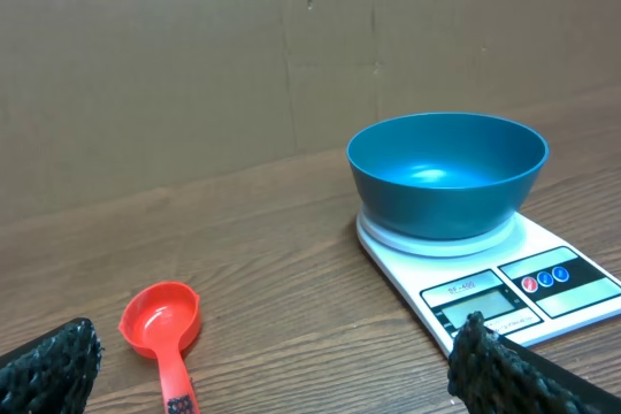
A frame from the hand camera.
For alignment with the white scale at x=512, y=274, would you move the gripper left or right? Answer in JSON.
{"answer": "right"}
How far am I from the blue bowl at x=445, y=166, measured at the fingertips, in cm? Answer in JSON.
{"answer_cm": 36.8}
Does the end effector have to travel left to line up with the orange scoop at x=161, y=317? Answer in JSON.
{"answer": true}
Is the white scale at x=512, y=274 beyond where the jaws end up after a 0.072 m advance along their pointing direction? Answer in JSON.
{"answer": true}
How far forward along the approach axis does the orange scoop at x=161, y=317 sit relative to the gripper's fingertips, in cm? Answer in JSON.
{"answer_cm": 17.9}
